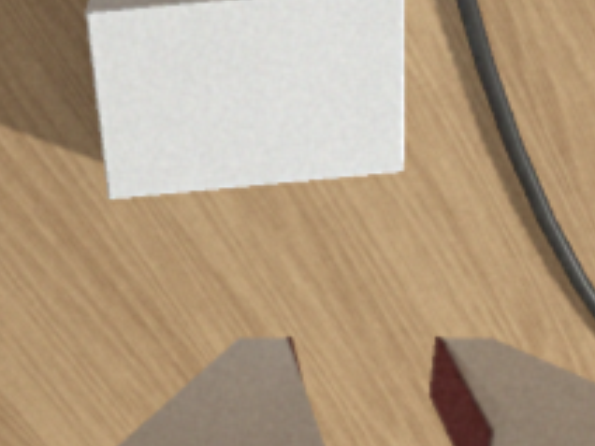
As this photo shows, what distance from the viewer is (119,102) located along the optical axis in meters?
0.21

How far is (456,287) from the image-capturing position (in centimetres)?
26.8

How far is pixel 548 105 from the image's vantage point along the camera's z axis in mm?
252

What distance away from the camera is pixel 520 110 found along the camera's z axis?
0.826 ft

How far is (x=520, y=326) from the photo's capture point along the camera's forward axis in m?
0.28

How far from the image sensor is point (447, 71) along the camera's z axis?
24.5 centimetres

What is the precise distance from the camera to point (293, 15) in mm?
209

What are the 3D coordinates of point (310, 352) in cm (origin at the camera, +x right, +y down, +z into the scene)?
(0.3, 3.6, 26.9)

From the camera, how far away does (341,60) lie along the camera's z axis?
0.21 metres

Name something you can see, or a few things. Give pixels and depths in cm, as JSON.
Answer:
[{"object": "block", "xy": [251, 82], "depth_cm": 21.3}]

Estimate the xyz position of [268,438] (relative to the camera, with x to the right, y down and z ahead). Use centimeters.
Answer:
(-0.3, 1.9, 8.6)
